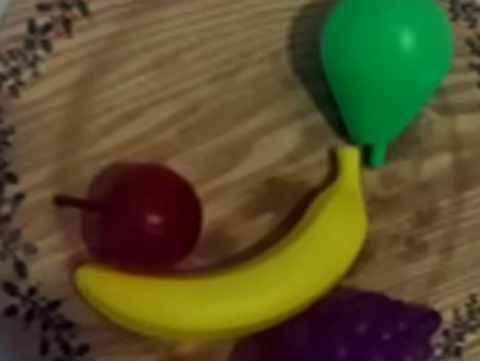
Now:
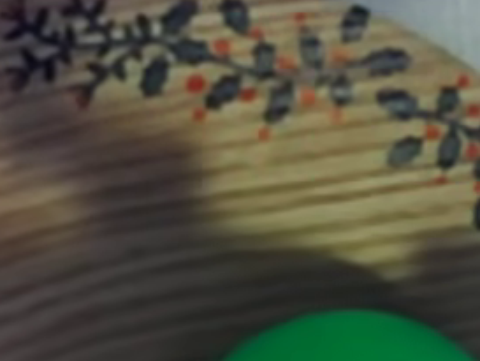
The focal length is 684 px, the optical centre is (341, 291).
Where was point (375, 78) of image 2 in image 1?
out of view
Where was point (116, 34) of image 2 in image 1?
out of view
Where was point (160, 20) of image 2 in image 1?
out of view
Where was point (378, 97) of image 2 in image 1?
out of view
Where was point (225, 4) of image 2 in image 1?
out of view
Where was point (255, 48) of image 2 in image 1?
out of view
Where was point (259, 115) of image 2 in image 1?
out of view
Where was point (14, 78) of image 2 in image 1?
out of view
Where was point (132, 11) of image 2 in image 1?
out of view
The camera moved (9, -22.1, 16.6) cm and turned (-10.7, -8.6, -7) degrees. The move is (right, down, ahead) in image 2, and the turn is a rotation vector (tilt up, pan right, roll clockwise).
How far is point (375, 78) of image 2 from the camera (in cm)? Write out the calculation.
Match in image 1: out of view, so can't triangulate
Depth by eye ≈ 14.6 cm
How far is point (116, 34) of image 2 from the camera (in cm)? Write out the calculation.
Match in image 1: out of view, so can't triangulate
Depth by eye ≈ 12.8 cm
